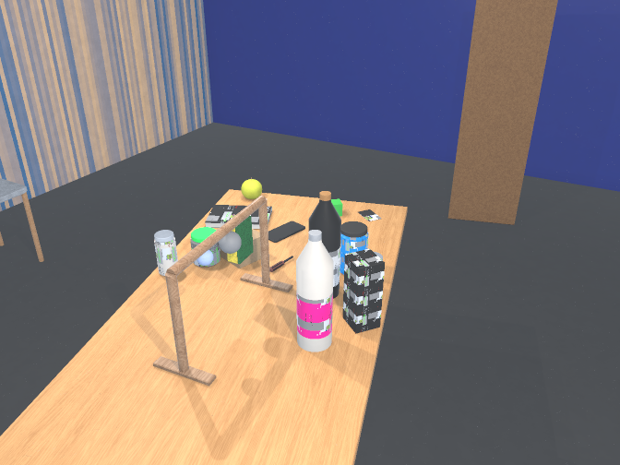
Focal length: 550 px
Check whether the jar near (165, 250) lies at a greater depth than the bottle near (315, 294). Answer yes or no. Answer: yes
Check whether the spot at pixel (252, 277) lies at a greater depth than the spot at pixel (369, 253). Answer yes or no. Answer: yes
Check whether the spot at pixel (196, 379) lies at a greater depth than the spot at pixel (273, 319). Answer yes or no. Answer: no
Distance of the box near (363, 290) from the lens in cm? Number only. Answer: 138
